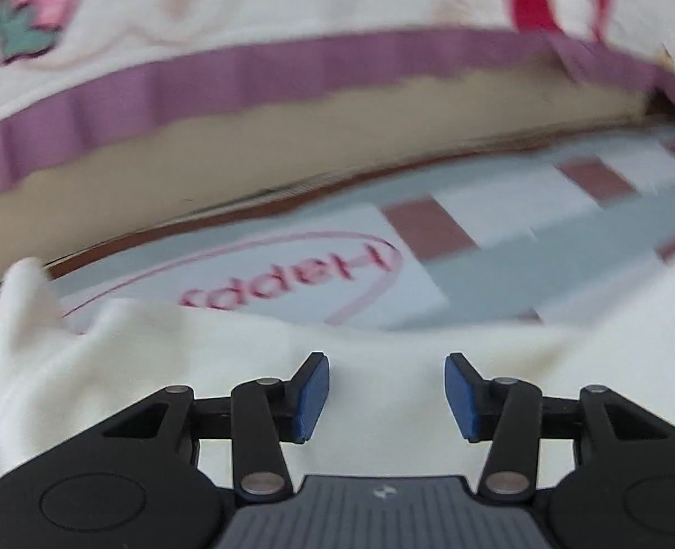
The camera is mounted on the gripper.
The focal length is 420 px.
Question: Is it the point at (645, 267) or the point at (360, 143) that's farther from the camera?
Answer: The point at (360, 143).

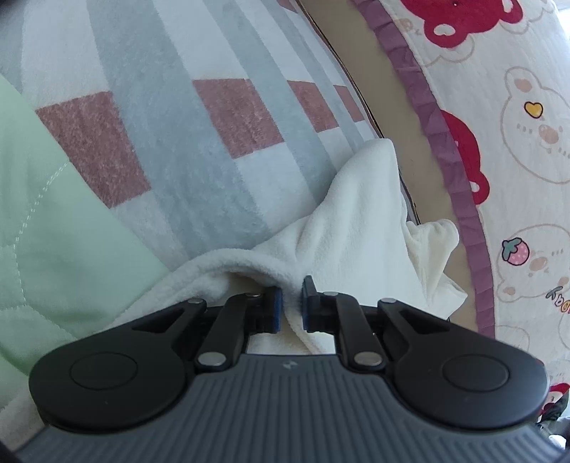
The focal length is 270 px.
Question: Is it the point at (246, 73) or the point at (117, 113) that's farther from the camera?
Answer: The point at (246, 73).

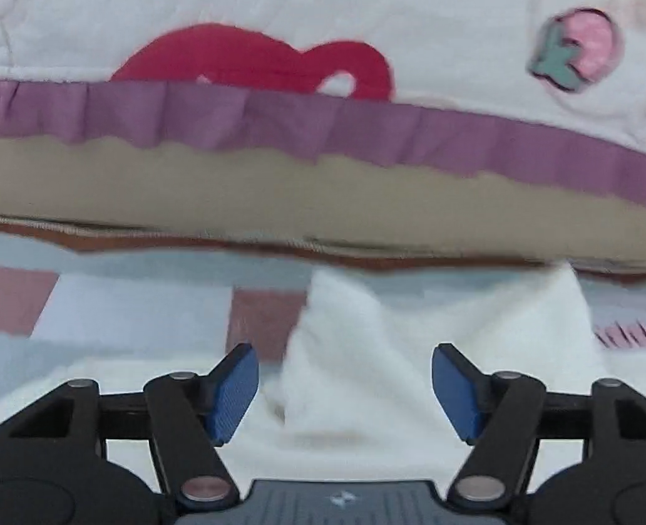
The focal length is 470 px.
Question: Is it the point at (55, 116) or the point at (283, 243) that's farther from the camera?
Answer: The point at (283, 243).

